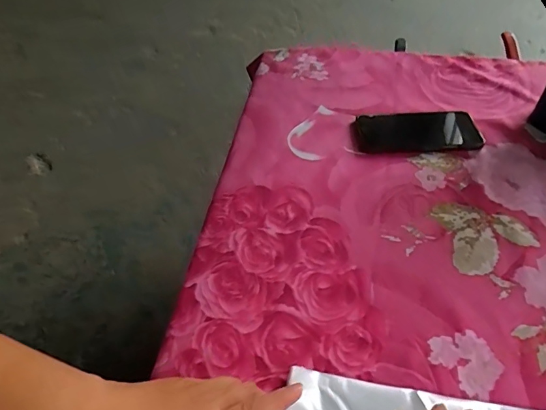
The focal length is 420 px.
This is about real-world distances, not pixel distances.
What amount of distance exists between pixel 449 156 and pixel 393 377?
30.4 cm

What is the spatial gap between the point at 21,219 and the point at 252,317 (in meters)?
1.058

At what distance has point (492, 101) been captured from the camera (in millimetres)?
620

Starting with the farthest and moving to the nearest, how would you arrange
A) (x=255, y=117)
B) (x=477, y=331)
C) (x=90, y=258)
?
(x=90, y=258), (x=255, y=117), (x=477, y=331)

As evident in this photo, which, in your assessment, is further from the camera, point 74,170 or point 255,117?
point 74,170

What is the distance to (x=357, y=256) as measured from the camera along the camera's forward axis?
44.8 centimetres

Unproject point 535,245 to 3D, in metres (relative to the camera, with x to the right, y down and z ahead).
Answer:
(0.285, 0.044, 0.451)

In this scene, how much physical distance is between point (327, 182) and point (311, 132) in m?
0.099

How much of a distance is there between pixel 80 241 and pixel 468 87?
40.11 inches

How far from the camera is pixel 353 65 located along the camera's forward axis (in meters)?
0.687

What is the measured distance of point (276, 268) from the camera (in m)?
0.445

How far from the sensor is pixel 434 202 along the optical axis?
49.5 cm

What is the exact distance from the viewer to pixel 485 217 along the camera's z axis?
1.567ft

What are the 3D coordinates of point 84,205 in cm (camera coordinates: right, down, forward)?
(-65.3, 0.1, 144.3)

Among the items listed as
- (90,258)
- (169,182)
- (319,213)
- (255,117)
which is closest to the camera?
(319,213)

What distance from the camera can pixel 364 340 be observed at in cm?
39.1

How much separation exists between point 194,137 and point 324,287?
49.99 inches

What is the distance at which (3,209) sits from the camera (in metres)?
1.227

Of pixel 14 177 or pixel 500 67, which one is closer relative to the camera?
pixel 500 67

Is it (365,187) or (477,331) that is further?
(365,187)

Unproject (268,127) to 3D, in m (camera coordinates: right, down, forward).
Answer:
(-0.007, -0.111, 0.598)

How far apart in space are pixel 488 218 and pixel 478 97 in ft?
0.796

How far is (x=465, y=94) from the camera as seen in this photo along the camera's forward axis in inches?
24.94
